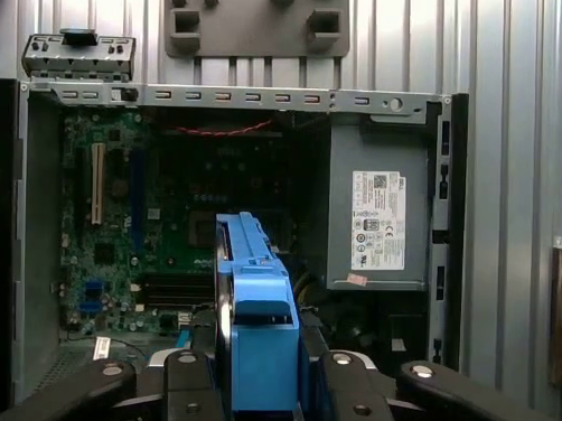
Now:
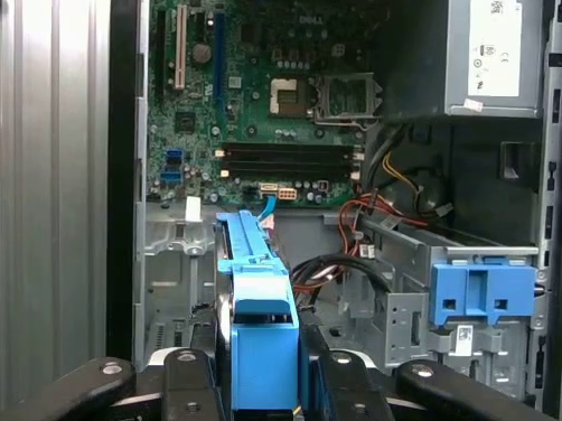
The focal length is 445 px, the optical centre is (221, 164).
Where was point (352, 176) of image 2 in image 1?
hidden
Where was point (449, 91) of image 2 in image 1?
[331, 266]
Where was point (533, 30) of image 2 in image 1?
[418, 204]
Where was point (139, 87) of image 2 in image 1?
[16, 272]
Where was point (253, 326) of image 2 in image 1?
moved
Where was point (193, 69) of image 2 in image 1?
[112, 202]
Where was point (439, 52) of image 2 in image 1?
[325, 222]
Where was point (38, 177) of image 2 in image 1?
out of view
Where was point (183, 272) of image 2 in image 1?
hidden
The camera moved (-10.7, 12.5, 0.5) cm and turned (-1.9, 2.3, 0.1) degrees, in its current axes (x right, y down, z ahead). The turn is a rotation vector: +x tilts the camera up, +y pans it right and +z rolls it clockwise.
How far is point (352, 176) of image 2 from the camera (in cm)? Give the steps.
Same point in image 1: hidden, so can't triangulate
Depth ≈ 47.2 cm
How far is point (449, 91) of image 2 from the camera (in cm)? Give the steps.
Same point in image 1: (331, 266)
Lens distortion: small
Corrected for the turn = (331, 266) rotated by (1.9, -2.3, -0.1) degrees = (312, 250)
Parallax in y = 250 − 91 = 159 px
Pixels from centre = 250 − 164 = 86 px
Depth = (focal length × move down − pixels from centre × move ahead) ÷ parallax = (445 × 12.5 − 86 × 0.5) ÷ 159 = (5562.5 − 43) ÷ 159 = 5519.5 ÷ 159 = 34.7 cm
